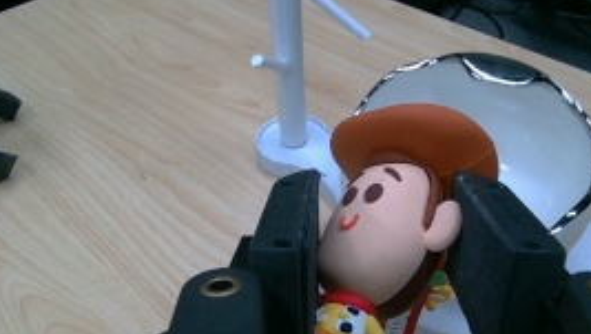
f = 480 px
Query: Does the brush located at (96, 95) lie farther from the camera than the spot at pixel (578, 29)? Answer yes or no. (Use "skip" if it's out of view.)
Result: skip
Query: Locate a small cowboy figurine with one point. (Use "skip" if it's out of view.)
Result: (381, 228)
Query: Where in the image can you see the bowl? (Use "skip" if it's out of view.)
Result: (532, 133)
